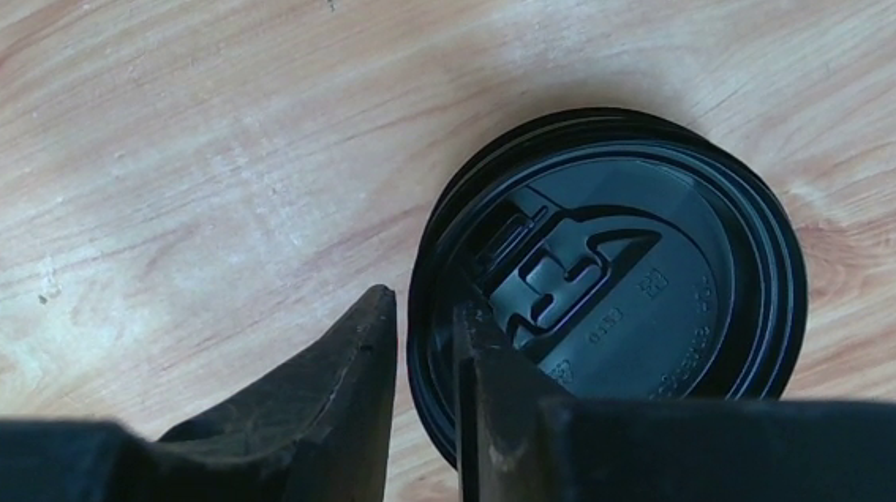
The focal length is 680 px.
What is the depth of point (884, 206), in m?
0.190
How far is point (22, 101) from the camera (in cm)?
18.4
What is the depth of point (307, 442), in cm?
6.8
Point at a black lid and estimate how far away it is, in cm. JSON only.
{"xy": [617, 236], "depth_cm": 16.1}
